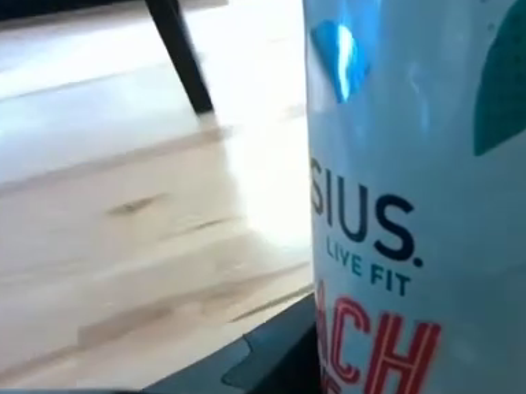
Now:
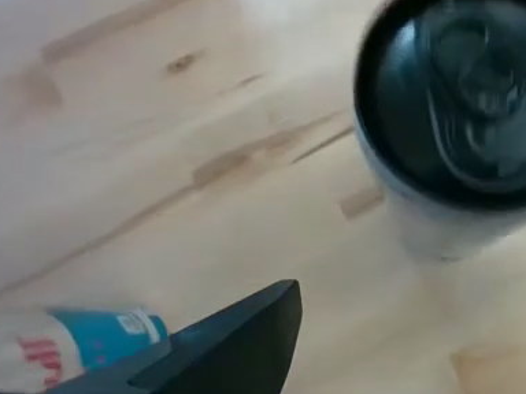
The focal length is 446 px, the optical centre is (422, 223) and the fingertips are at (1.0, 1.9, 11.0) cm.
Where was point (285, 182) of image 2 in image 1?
[207, 346]
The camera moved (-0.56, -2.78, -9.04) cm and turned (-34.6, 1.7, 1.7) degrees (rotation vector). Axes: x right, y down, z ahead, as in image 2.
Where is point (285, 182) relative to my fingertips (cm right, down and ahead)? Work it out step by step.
Same point in image 1: (207, 346)
Lens distortion: small
Corrected for the turn = (207, 346) rotated by (34.6, -1.7, -1.7) degrees = (186, 75)
Shift in y = 75 - 182 = -107 px
Pixels from centre = 75 - 223 = -148 px
Depth = (focal length × move down - pixels from centre × move ahead) / shift = (446 × (-2.78) - (-148) × (-9.04)) / (-107) = (-1239.88 - 1337.92) / (-107) = -2577.8 / (-107) = 24.1 cm
Right of the camera = (x - centre x) × depth / focal length = (285 - 422) × 24.1 / 446 = -7.4 cm
Down from the camera = (y - centre y) × depth / focal length = (182 - 223) × 24.1 / 446 = -2.2 cm
Offset = (right, down, depth) - fingertips = (-7.4, -2.2, 24.1) - (1.0, 1.9, 11.0) = (-8.4, -4.1, 13.1) cm
Would closing now pinch that exact spot? no
